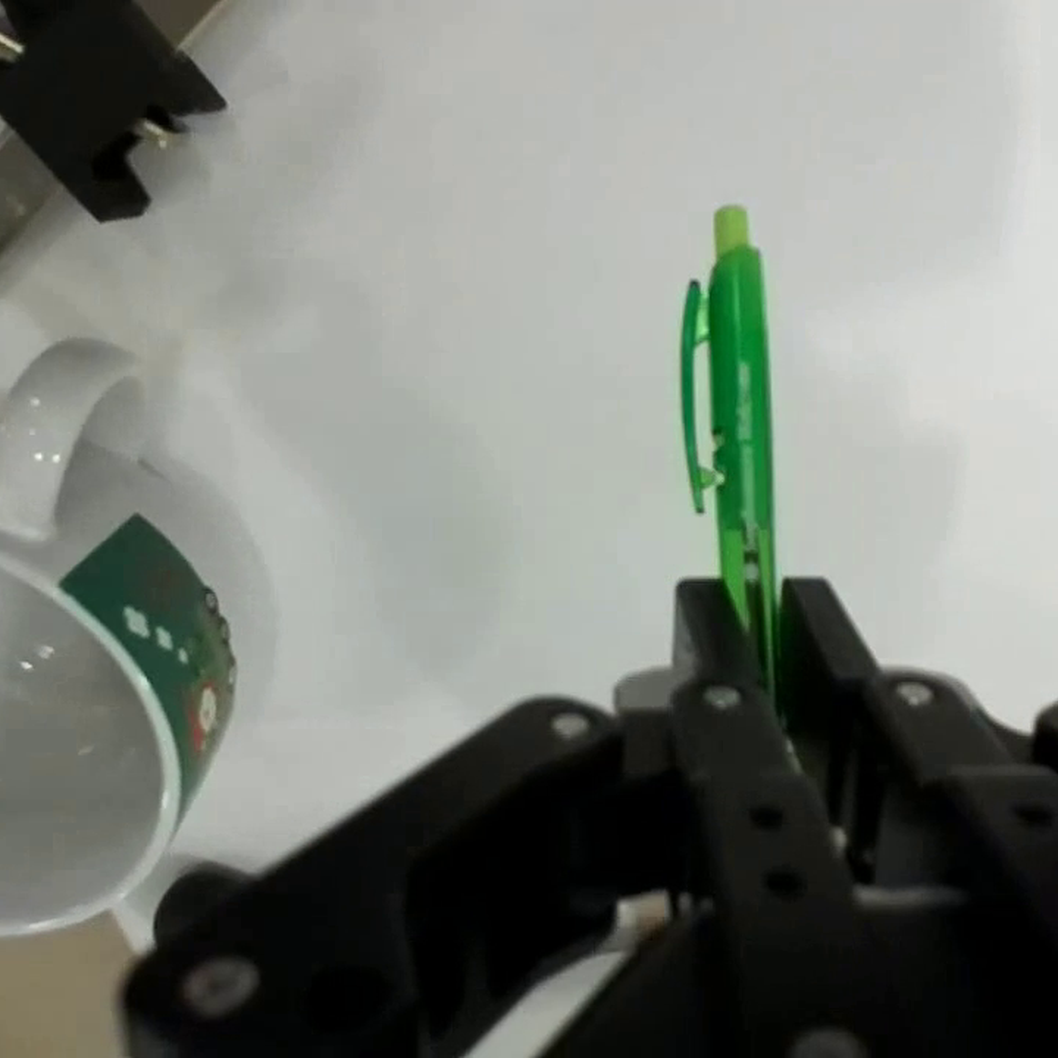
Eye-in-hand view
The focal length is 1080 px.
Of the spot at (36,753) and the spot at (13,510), the spot at (13,510) is higher.
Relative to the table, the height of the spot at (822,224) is 0 mm.
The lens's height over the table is 287 mm.
